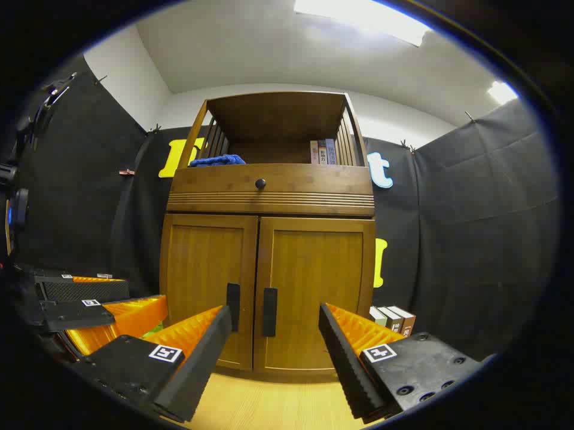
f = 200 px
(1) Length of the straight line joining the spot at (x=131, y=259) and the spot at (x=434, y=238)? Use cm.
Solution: 174.3
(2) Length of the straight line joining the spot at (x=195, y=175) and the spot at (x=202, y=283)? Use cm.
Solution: 33.6
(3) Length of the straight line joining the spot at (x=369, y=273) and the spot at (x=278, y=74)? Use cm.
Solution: 233.4
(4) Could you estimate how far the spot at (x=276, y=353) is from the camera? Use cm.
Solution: 36.9
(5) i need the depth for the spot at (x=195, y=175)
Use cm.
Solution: 48.8
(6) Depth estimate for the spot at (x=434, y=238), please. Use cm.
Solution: 87.9
